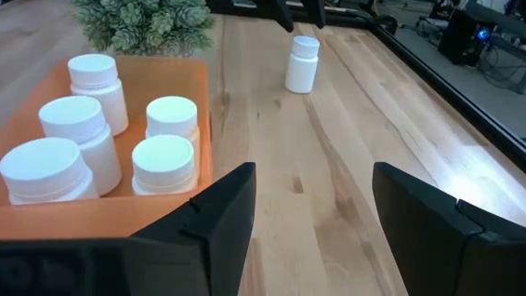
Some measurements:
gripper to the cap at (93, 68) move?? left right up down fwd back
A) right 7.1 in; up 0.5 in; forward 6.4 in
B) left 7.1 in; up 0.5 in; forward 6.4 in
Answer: B
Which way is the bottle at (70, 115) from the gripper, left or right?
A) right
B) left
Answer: B
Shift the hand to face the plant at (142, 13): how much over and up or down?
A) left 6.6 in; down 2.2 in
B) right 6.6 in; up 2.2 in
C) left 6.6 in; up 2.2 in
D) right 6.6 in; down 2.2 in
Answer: C
